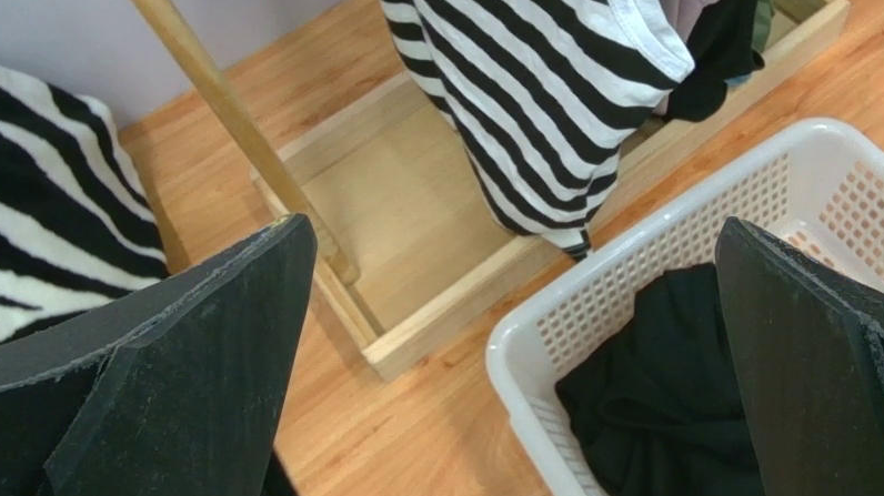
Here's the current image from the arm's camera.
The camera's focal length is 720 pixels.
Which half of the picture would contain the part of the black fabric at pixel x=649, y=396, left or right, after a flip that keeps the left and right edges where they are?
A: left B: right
B: right
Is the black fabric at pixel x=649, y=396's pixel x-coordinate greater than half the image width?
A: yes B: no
A: yes
